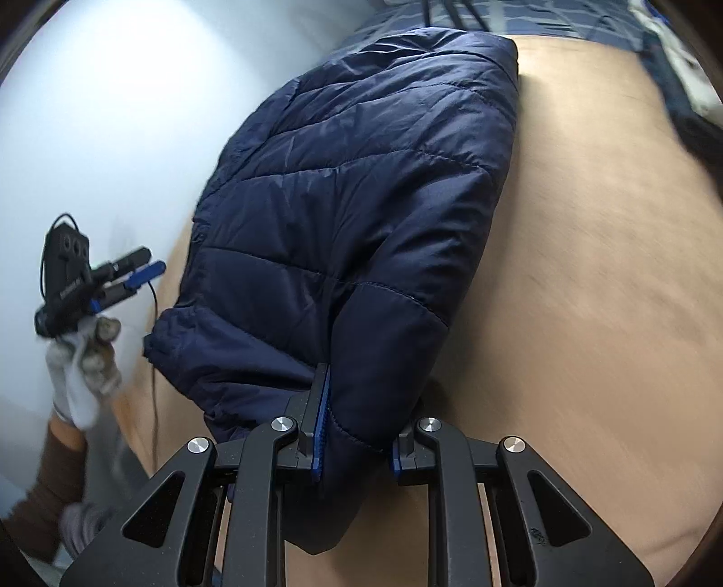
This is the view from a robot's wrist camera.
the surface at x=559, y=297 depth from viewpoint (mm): 103
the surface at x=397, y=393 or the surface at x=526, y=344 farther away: surface at x=526, y=344
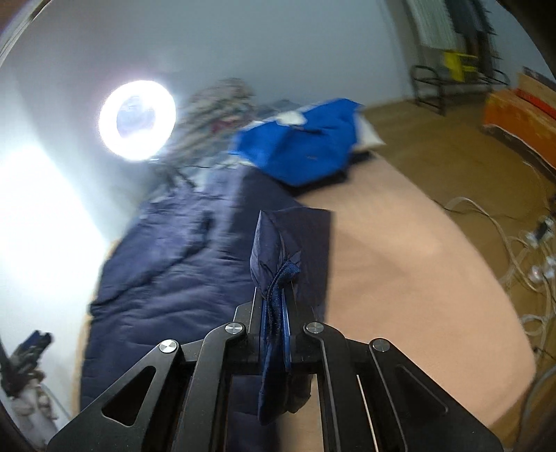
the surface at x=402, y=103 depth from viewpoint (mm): 1319
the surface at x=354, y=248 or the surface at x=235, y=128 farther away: surface at x=235, y=128
